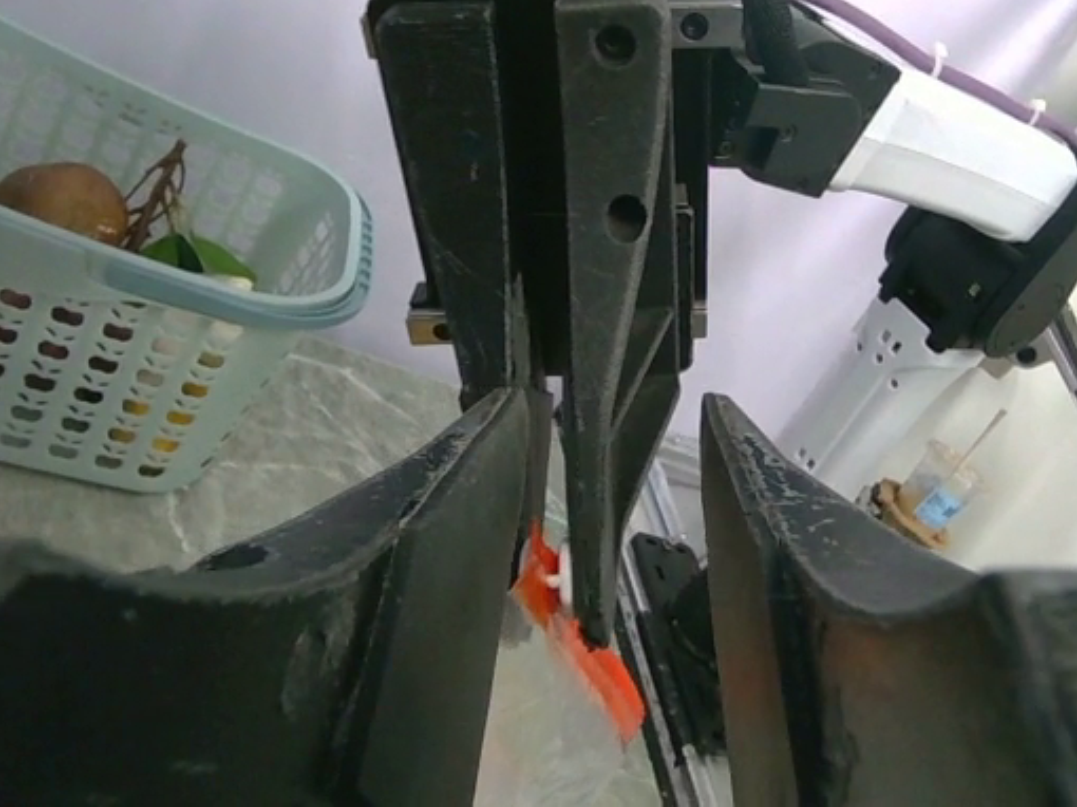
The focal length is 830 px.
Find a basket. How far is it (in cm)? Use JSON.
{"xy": [119, 364], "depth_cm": 41.6}
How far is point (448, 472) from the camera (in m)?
0.102
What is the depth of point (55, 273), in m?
0.372
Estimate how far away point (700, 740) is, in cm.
57.7
